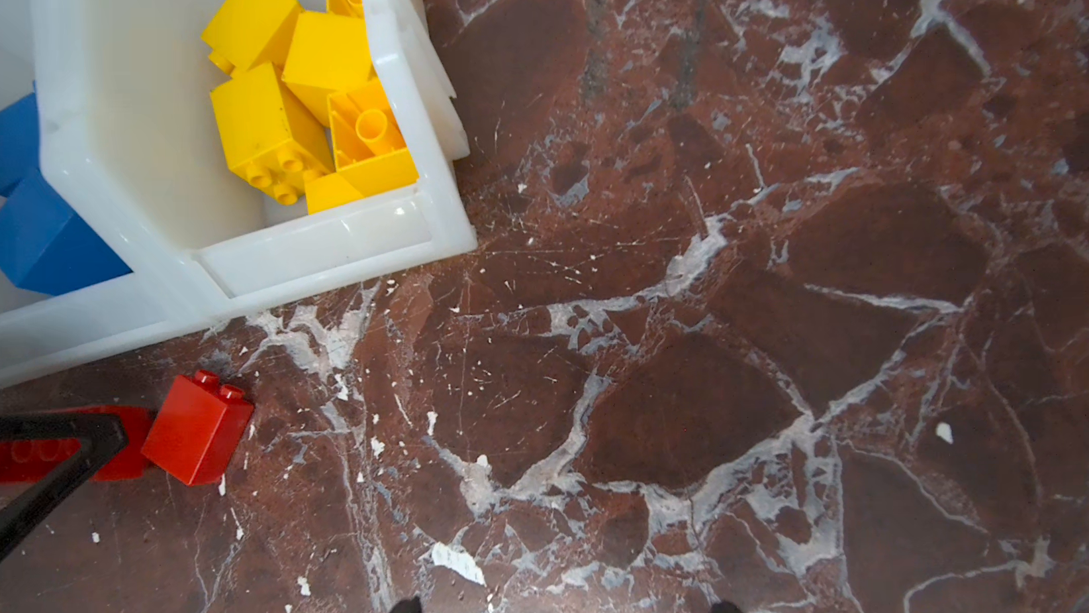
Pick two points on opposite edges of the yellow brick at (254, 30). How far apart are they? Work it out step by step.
True span ≈ 3.6 cm
Opposite edges: (221, 7), (286, 54)
Span in the image = √((286 - 221)² + (54 - 7)²) = 80 px
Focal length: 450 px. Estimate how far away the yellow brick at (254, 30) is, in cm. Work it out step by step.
Depth = focal length × true span / span in the image = 450 × 3.6 / 80 = 20.2 cm
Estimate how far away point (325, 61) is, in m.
0.19
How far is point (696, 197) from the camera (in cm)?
19.8
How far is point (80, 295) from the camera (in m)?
0.18
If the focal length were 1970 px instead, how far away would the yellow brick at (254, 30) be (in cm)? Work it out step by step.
Depth = focal length × true span / span in the image = 1970 × 3.6 / 80 = 88.7 cm
